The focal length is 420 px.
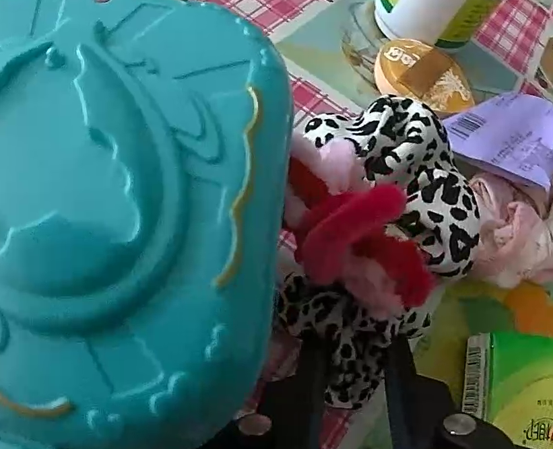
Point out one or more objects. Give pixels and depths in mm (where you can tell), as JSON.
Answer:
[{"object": "teal plastic case", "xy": [62, 223], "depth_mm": 47}, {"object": "leopard-print scrunchie", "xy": [411, 213]}]

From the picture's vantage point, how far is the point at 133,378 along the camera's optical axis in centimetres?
4.4

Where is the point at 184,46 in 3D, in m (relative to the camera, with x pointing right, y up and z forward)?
(-0.016, 0.030, 0.064)

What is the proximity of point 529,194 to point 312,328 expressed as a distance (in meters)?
0.11

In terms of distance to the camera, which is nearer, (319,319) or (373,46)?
(319,319)

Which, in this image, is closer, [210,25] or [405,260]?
[210,25]

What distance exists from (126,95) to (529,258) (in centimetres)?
14.0

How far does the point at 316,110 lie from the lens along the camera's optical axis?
171mm

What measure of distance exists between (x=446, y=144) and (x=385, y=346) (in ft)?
0.22

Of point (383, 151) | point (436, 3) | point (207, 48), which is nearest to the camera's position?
point (207, 48)

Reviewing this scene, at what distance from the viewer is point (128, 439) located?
0.143 feet

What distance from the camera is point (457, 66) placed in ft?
0.61

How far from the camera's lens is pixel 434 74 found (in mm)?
175

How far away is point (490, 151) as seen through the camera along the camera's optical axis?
14.5cm

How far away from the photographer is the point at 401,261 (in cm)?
9.5

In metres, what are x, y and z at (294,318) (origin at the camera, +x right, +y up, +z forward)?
(0.005, -0.026, 0.112)

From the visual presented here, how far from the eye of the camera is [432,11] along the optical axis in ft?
0.57

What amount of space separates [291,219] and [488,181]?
94 mm
